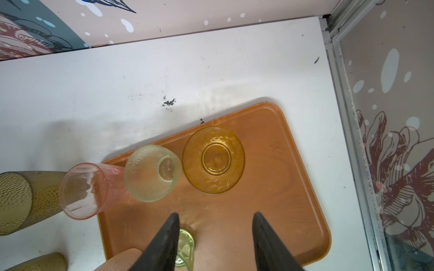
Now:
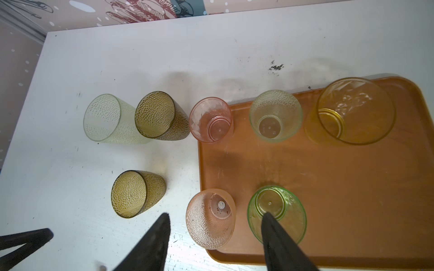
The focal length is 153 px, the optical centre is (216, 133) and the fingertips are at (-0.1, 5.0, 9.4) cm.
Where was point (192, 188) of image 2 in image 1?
[99, 254]
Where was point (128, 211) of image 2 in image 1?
out of view
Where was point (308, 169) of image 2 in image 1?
[209, 202]
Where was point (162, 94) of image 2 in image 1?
[13, 177]
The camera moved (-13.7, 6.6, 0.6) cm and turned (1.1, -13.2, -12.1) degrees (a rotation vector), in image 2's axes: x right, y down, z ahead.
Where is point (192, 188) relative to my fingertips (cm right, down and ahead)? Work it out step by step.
Match in image 1: (99, 254)
Lens distortion: small
With the camera's turn undone = (99, 254) rotated by (-1.1, 13.2, 12.1) degrees = (127, 220)
Parallax in x = 127 - 192 = -65 px
Pixels from centre = 127 - 216 = -89 px
Depth = (focal length * move right - pixels from centre * move ahead) / parallax = (153 * (-13.7) - (-89) * 0.6) / (-65) = (-2096.1 - (-53.4)) / (-65) = -2042.7 / (-65) = 31.4 cm
Right of the camera: about -5.0 cm
Down from the camera: about 10.7 cm
Offset = (right, down, depth) - fingertips = (-5.0, 10.7, 31.4) - (-0.1, 5.0, 9.4) = (-4.9, 5.7, 22.0) cm
Between the fingers? no
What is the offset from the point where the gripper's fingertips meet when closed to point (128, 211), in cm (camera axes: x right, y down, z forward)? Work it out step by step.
Match in image 1: out of view, so can't triangulate
Depth: about 26.8 cm
Right of the camera: about -15.6 cm
Down from the camera: about 13.0 cm
Offset = (right, down, depth) - fingertips = (-15.6, 13.0, 26.8) - (-0.1, 5.0, 9.4) = (-15.5, 8.0, 17.4) cm
Between the fingers? no
